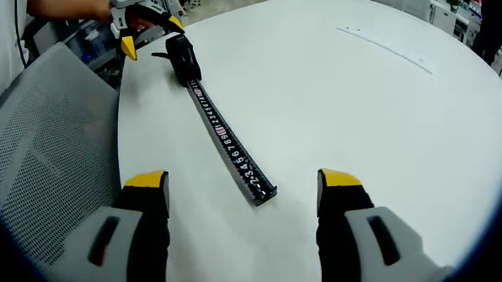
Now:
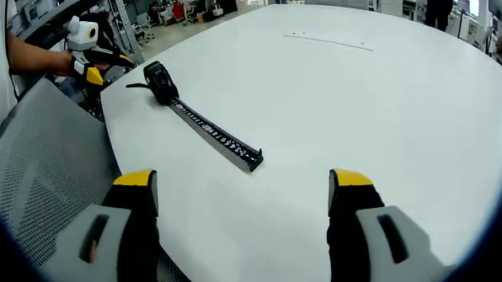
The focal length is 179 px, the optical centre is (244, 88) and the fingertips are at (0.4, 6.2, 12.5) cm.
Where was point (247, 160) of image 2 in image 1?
[256, 192]
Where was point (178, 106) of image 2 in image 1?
[197, 92]
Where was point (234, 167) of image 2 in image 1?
[238, 189]
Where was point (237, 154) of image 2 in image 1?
[246, 179]
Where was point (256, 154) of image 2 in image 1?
[270, 188]
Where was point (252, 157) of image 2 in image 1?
[264, 190]
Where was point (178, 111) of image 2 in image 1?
[195, 98]
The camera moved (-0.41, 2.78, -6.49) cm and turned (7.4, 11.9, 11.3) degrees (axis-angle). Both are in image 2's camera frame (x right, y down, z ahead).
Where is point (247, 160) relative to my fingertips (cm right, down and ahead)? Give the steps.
Same point in image 1: (256, 192)
Lens distortion: too large to triangulate
Estimated depth ≈ 20.3 cm
Right of the camera ≈ 0.3 cm
Down from the camera ≈ 8.7 cm
Offset = (right, down, depth) - fingertips = (0.3, 8.7, 20.3) - (0.4, 6.2, 12.5) = (-0.1, 2.5, 7.8) cm
Would the fingertips close on that exact spot? no
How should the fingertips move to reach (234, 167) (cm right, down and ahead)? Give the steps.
Same point in image 1: (238, 189)
Lens distortion: too large to triangulate
Estimated depth ≈ 21.4 cm
Right of the camera ≈ -1.3 cm
Down from the camera ≈ 10.1 cm
Offset = (right, down, depth) - fingertips = (-1.3, 10.1, 21.4) - (0.4, 6.2, 12.5) = (-1.7, 3.9, 8.9) cm
Would the fingertips close on that exact spot? no
